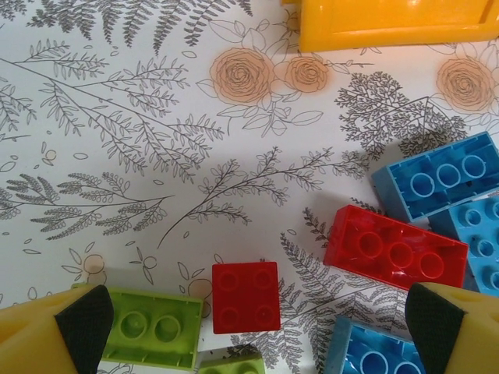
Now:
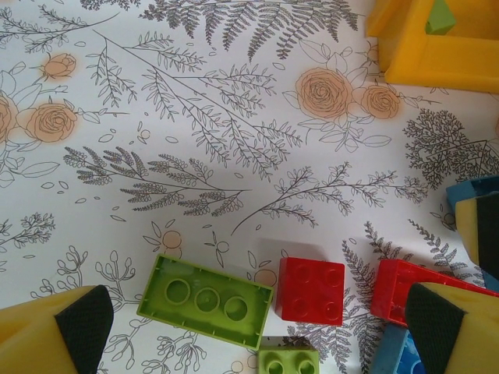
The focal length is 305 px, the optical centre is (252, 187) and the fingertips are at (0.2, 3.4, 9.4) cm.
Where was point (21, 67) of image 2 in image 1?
out of view
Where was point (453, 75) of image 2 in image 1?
[375, 32]
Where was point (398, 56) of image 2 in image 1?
[306, 23]
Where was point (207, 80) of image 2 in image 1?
[111, 84]
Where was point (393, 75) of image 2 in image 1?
[307, 44]
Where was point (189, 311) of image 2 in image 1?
[115, 340]
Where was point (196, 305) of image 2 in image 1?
[122, 333]
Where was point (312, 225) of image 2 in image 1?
[245, 222]
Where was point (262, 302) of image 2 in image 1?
[193, 317]
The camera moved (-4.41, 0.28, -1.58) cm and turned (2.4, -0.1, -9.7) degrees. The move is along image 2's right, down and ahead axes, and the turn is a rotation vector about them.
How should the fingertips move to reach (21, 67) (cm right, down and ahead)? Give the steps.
Match in image 1: out of view, so can't triangulate
Estimated depth ~ 19.2 cm
Right of the camera ~ -14.7 cm
Down from the camera ~ -7.7 cm
Offset = (right, down, depth) - fingertips = (-14.7, -7.7, 19.2) - (0.2, 3.4, 9.4) = (-14.9, -11.1, 9.8) cm
Would the fingertips close on that exact spot? no
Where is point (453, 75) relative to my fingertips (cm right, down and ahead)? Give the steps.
Match in image 1: (375, 32)
Lens distortion: small
With the camera's turn undone = (375, 32) rotated by (-2.4, 0.1, 9.7) degrees = (396, 70)
Disparity in x = 396 - 453 = -57 px
Pixels from centre = 396 - 252 = 144 px
Depth = (focal length * move right - pixels from centre * move ahead) / disparity = (305 * (-4.41) - 144 * (-1.58)) / (-57) = (-1345.05 - (-227.52)) / (-57) = -1117.53 / (-57) = 19.6 cm
Right of the camera ~ 13.1 cm
Down from the camera ~ -7.3 cm
Offset = (right, down, depth) - fingertips = (13.1, -7.3, 19.6) - (0.2, 3.4, 9.4) = (12.9, -10.7, 10.2) cm
Would the fingertips close on that exact spot? no
